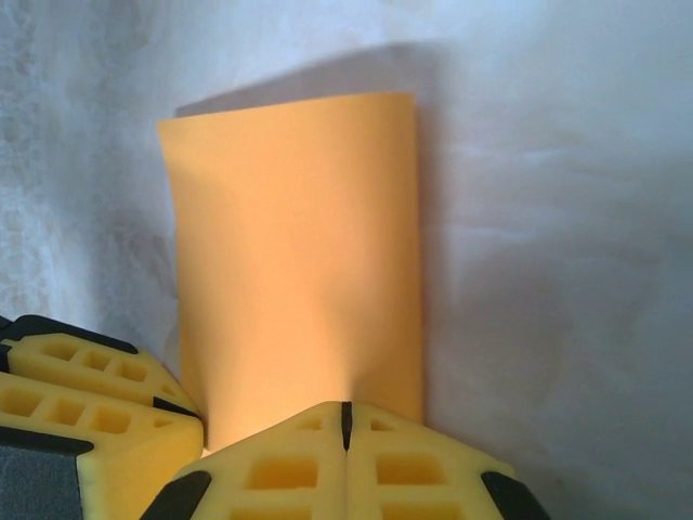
Q1. quick q: the spot at x=259, y=178 under 20cm from the cam?
A1. Yes

Q2. Assess if the spot at x=166, y=224 is at a larger distance from the camera than the paper @ x=303, y=249.
A2. Yes

Q3. From where the camera stands, is the spot at x=47, y=168 or the spot at x=641, y=304 closer?
A3. The spot at x=641, y=304

Q4. depth from camera for the spot at x=383, y=116
In cm, please. A rough figure will do.
A4. 8cm

Q5. Which is closest to the camera between the spot at x=553, y=209 and the spot at x=344, y=67?
A5. The spot at x=553, y=209

Q6. Give the 3D distance separating the paper @ x=303, y=249 and the spot at x=166, y=224. In cm, please. A rough figure will do.
A6. 7cm

